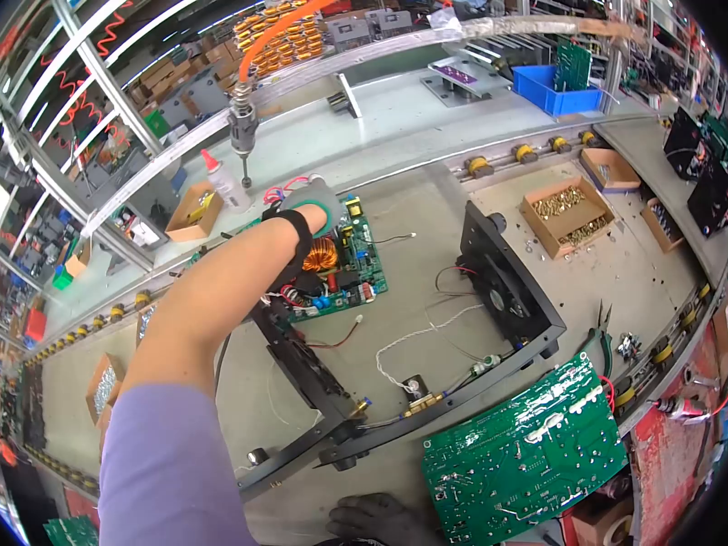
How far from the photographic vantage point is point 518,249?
503 mm

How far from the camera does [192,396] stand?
13.8cm

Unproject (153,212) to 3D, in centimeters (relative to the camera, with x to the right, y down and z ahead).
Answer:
(-54.2, -15.5, 55.9)

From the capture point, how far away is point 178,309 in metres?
0.168

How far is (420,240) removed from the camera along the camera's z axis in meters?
0.457

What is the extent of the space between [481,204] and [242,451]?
66.3 cm

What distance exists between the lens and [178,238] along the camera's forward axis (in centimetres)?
58.4

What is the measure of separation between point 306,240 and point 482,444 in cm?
30.6

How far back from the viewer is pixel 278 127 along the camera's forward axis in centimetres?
76.8

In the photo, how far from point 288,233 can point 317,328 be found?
18.8cm

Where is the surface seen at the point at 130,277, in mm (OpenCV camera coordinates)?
(-660, 19, 586)

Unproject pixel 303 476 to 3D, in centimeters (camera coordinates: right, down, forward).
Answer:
(-7.8, 28.1, 30.2)

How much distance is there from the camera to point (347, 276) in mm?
432

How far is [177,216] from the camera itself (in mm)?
604

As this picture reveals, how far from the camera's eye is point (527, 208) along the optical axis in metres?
0.500

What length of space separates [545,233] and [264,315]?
1.661ft
